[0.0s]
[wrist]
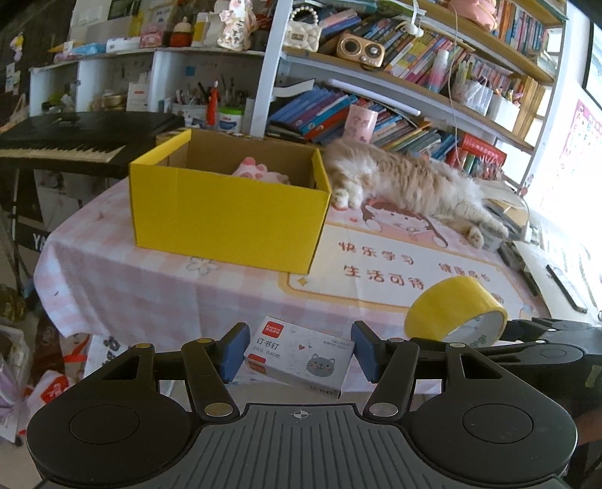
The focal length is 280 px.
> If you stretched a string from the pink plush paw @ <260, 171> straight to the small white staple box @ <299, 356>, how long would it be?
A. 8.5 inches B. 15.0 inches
B
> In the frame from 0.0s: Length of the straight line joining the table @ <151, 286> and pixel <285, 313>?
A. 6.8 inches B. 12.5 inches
A
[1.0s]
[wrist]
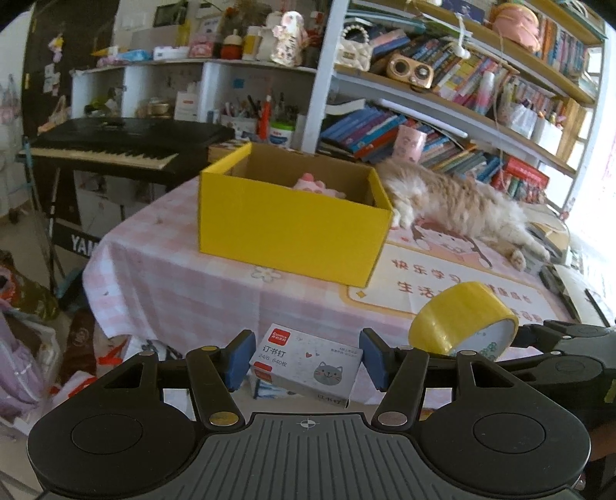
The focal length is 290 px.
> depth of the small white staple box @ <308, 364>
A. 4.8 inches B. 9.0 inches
A
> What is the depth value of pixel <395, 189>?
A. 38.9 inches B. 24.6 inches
B
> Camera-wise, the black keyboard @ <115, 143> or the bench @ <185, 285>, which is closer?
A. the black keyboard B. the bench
B
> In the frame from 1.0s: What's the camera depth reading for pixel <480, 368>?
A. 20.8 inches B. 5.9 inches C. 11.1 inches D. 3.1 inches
D
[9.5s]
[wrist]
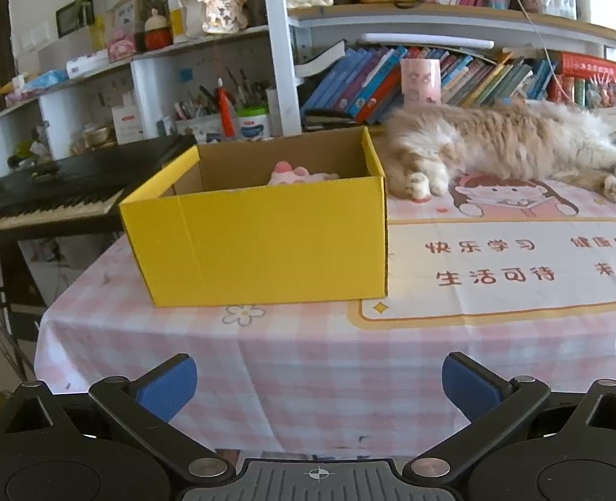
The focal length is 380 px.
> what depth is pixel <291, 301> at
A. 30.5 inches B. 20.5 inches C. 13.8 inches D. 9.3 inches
C
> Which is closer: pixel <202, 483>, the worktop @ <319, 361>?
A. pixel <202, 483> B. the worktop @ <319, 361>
A
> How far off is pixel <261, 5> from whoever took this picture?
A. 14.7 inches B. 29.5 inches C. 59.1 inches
B
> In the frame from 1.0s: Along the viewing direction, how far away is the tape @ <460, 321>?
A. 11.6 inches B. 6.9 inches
B
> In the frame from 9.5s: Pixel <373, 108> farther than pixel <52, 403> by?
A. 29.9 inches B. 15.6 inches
A
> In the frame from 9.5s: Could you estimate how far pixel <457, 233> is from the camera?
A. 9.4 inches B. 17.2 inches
B
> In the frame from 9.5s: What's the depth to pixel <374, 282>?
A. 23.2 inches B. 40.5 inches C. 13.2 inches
C
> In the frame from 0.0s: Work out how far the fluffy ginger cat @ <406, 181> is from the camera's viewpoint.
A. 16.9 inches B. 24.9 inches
B
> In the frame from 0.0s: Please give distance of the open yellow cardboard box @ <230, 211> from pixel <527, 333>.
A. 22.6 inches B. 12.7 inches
B
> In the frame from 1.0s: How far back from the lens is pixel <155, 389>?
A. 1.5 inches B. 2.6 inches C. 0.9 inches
B
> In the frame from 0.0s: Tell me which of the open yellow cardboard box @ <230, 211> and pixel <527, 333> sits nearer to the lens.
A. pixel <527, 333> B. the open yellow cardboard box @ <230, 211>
A
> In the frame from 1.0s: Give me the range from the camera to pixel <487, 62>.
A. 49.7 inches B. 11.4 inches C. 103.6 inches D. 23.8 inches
D
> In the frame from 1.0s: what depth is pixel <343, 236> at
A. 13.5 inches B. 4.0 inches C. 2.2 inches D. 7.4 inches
A
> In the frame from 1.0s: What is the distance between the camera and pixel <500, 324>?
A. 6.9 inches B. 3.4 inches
A
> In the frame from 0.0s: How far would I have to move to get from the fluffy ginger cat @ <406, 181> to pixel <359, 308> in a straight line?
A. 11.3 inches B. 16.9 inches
B
